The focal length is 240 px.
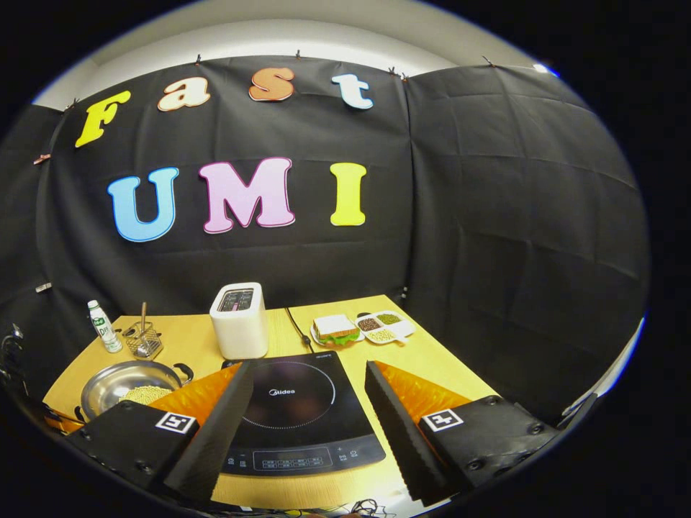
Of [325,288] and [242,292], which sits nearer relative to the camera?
[242,292]

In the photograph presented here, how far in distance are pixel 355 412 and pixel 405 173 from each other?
1133mm

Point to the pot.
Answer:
[127, 385]

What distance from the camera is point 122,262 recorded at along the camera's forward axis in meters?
0.63

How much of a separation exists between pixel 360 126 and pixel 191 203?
0.85 m

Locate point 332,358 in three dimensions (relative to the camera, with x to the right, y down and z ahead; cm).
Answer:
(-2.3, 25.3, 47.7)

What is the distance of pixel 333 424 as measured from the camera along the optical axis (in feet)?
0.94

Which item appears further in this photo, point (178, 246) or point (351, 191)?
point (351, 191)

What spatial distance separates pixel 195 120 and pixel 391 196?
0.98 metres

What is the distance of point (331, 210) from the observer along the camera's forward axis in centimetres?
97.6

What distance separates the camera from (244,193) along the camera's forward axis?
811 millimetres

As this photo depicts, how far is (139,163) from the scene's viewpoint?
578mm

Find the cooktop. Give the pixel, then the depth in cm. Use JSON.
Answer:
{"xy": [300, 418], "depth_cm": 29.7}

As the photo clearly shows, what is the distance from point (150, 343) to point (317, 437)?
1.888 feet

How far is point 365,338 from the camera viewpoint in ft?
2.06

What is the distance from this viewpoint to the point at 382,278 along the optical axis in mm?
1161

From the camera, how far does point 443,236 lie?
3.265 feet

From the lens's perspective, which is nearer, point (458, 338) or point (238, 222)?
point (238, 222)

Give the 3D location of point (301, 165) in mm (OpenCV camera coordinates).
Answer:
(-170, -444, 879)
